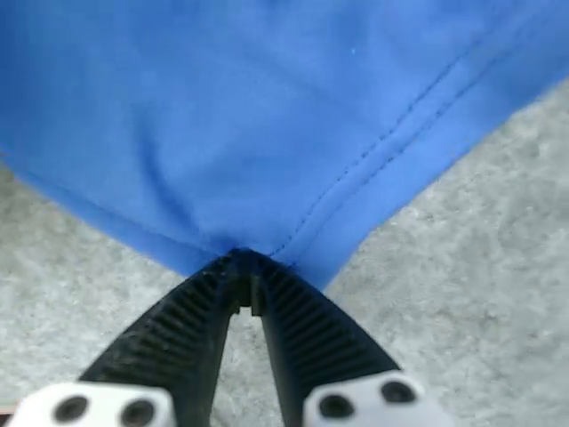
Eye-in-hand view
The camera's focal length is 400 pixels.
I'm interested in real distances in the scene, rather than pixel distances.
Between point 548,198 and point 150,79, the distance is five inches.
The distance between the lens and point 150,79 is four inches.
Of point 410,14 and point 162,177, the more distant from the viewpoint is point 162,177.
